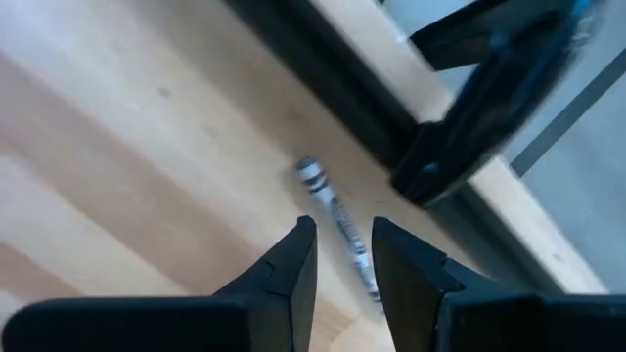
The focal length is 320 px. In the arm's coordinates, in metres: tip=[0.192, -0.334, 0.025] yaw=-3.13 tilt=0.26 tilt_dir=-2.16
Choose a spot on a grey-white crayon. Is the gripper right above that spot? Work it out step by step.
Grey-white crayon: at (311, 174)
Where the gripper would land: (332, 208)
Offset right in the image ~ -0.010 m
Offset up in the image ~ 0.016 m
Image right, in the arm's axes = (cos(yaw), sin(yaw)) = (cos(-3.13), sin(-3.13)) = (-1.000, -0.012)
Image up, in the arm's axes = (-sin(yaw), cos(yaw)) = (0.012, -1.000)
Move = offset right * image right + offset up * image up = -0.010 * (-1.000, -0.012) + 0.016 * (0.012, -1.000) = (0.010, -0.016) m
Goal = tip + move = (0.192, -0.334) + (0.010, -0.016) = (0.202, -0.350) m
Distance to move = sqrt(0.010**2 + (-0.016)**2) = 0.019 m
Lined up (within 0.02 m)? 0.019 < 0.02, so yes
